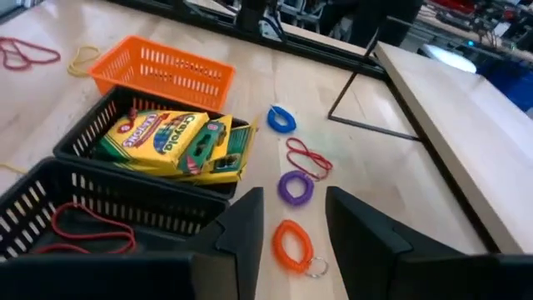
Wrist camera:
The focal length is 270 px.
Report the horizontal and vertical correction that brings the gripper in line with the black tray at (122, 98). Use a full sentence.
The planar move that aligns the end effector with the black tray at (122, 98) is 17.5cm left and 0.5cm up.
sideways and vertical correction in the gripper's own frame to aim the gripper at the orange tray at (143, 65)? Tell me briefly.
It's 19.4cm left and 3.5cm up.
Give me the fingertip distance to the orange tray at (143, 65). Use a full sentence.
The gap from the gripper tips to the orange tray at (143, 65) is around 37.2cm.
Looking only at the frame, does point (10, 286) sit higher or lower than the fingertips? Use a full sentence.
Point (10, 286) is lower in the frame.
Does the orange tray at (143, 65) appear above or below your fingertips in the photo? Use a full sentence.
In the photo, the orange tray at (143, 65) is above the fingertips.
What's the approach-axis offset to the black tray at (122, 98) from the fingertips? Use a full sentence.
Depth-wise, along the approach, the black tray at (122, 98) lies in front of the fingers by 20.8cm.
